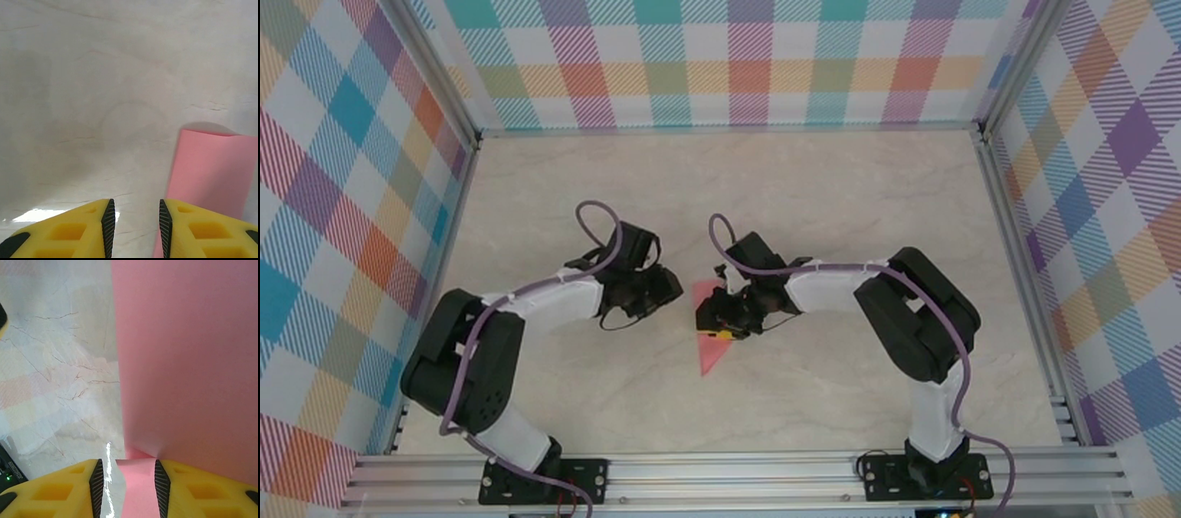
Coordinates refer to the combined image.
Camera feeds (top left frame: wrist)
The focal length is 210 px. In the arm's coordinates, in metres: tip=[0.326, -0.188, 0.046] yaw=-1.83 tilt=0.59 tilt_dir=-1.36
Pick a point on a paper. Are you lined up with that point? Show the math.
Paper: at (213, 172)
Where the gripper would land: (110, 185)
Gap right in the picture ≈ 0.083 m
Gap up in the picture ≈ -0.009 m, ignoring height (the point only appears above the landing spot because of the viewpoint)
Picture right, in the arm's axes = (cos(yaw), sin(yaw)) = (cos(-1.83), sin(-1.83)) = (-0.256, -0.967)
Picture up, in the arm's axes = (-sin(yaw), cos(yaw)) = (0.967, -0.256)
Move = gap right · picture right + gap up · picture up = 0.083 · (-0.256, -0.967) + (-0.009) · (0.967, -0.256) = (-0.030, -0.078) m
Target = tip + move = (0.326, -0.188) + (-0.030, -0.078) = (0.296, -0.266) m
Length of the move = √((-0.030)² + (-0.078)²) = 0.084 m
Lined up (within 0.02 m)? 0.084 ≥ 0.02, so no
